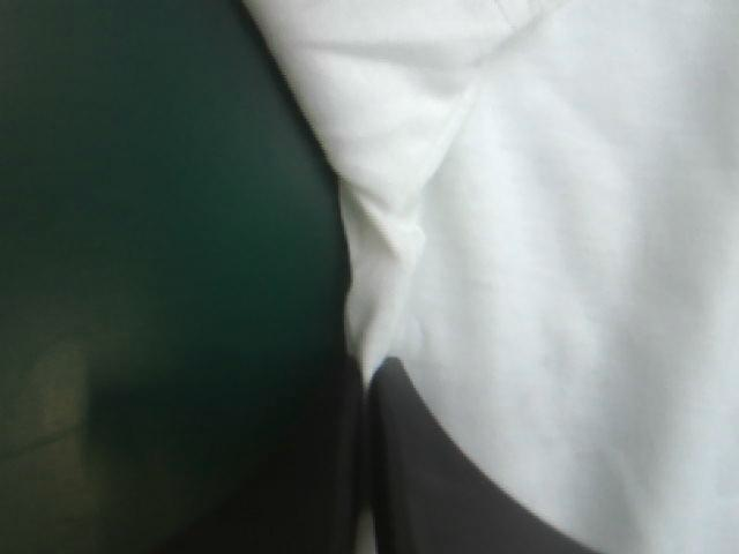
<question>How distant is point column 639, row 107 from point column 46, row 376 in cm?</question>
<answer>14 cm.</answer>
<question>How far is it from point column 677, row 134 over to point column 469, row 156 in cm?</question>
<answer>5 cm.</answer>
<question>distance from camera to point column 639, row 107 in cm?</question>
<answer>13 cm.</answer>
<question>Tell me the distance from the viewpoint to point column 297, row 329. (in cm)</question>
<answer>13 cm.</answer>
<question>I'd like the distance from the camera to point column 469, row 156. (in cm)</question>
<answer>12 cm.</answer>
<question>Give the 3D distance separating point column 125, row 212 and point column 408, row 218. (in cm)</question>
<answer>6 cm.</answer>
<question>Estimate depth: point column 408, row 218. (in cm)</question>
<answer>12 cm.</answer>
